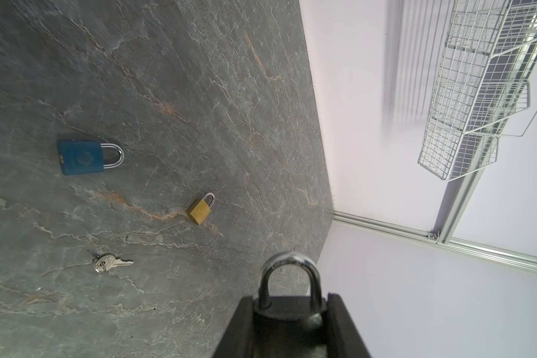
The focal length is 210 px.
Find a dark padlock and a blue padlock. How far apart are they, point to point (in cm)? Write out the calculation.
Dark padlock: pixel (289, 318), depth ≈ 7.8 cm
Blue padlock: pixel (82, 156), depth ≈ 17.0 cm
Gap across the image ≈ 17.7 cm
Depth gap = 17.0 − 7.8 = 9.2 cm
Straight-line distance = √(gap across the image² + depth gap²) = √(17.7² + 9.2²) = 19.9 cm
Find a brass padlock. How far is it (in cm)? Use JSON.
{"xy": [198, 212], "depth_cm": 27.8}
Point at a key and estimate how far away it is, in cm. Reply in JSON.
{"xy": [107, 262], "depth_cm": 20.5}
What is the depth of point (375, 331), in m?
0.669
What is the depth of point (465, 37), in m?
0.382
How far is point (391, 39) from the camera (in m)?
0.441
